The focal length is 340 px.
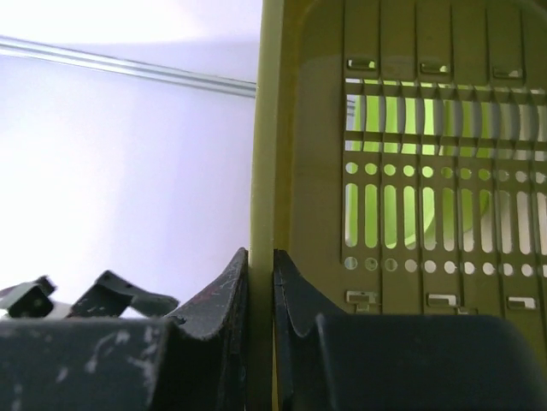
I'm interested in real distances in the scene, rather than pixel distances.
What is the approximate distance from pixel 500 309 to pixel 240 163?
0.714 meters

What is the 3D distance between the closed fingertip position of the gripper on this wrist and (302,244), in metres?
0.096

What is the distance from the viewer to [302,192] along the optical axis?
9.63 inches

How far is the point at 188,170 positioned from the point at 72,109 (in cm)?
31.0

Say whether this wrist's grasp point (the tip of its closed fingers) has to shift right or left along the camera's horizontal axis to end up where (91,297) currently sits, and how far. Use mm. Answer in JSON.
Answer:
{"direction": "left", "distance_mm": 211}

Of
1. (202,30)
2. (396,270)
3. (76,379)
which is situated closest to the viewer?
(76,379)

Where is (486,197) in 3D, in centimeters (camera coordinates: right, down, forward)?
(16.7, -0.9, 26.0)

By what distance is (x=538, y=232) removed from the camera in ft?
0.840

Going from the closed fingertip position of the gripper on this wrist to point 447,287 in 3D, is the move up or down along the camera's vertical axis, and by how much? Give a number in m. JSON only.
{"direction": "down", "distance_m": 0.040}

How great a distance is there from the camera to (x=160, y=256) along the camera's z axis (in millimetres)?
858

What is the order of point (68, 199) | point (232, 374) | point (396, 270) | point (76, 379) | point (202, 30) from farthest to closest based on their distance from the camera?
1. point (68, 199)
2. point (202, 30)
3. point (396, 270)
4. point (232, 374)
5. point (76, 379)

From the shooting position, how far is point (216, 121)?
87.3 cm

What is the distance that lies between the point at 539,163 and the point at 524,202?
0.109 ft

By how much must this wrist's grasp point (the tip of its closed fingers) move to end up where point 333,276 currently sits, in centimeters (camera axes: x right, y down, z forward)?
(4.8, 3.0, 9.7)

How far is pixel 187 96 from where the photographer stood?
2.812 feet

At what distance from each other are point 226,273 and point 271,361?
0.035 m

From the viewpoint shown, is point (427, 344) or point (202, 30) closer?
point (427, 344)

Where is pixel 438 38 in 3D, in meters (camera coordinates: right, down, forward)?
(0.132, -0.135, 0.265)

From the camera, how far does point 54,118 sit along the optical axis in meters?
0.795

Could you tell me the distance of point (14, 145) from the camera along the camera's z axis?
78.2cm

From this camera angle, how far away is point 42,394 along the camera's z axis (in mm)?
29

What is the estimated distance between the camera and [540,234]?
25.6 centimetres

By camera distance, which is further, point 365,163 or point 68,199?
point 68,199

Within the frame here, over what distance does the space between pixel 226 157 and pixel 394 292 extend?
2.283 ft

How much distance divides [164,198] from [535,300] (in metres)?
0.769

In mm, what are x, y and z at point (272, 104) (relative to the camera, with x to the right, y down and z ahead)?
(0, -43, 138)
